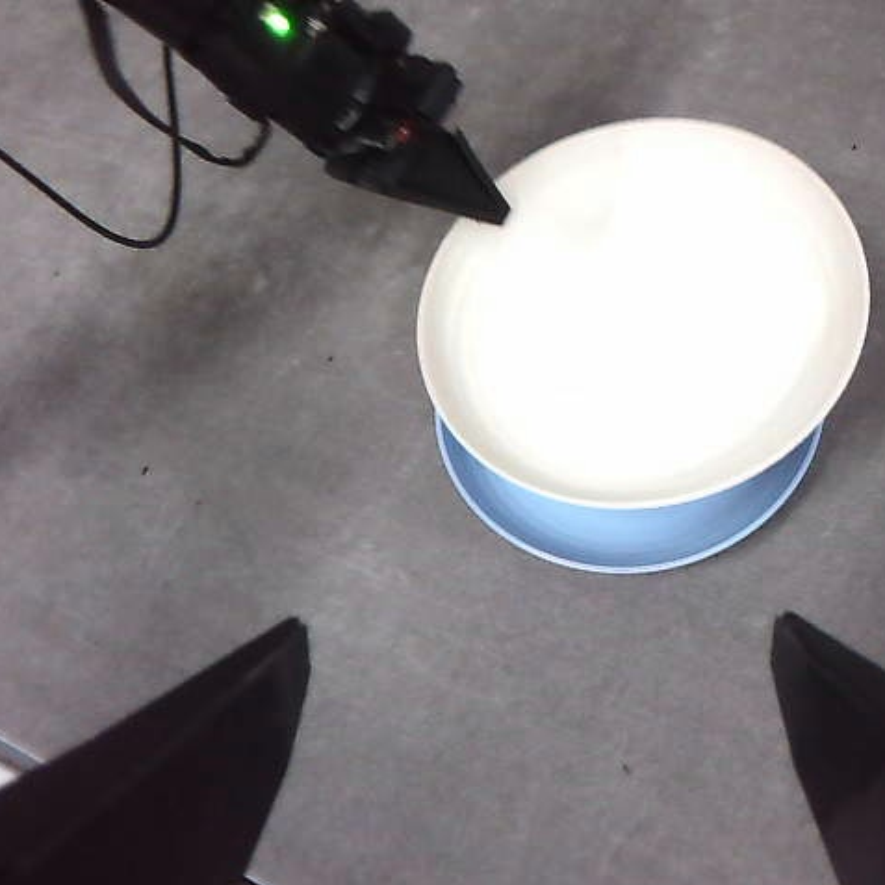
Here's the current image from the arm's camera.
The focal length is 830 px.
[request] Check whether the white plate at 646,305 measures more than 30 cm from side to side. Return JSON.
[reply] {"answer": false}
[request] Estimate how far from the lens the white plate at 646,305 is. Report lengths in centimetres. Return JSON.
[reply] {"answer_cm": 42.0}
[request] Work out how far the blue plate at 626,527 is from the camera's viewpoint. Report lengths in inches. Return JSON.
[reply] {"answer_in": 16.3}
